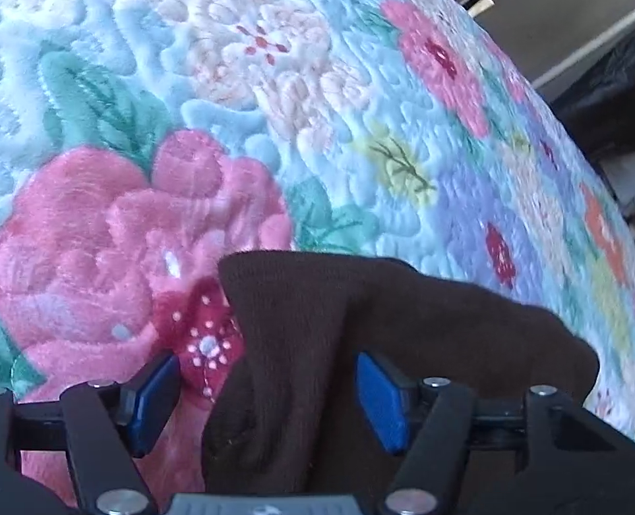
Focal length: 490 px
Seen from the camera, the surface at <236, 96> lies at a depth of 231 millimeters.
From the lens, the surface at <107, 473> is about 66 millimeters away.
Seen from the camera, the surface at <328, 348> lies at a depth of 169 millimeters.
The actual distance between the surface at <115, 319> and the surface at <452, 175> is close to 269 millimeters.
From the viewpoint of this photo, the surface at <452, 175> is 346 millimeters away.
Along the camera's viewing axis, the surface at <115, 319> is 147 millimeters out.
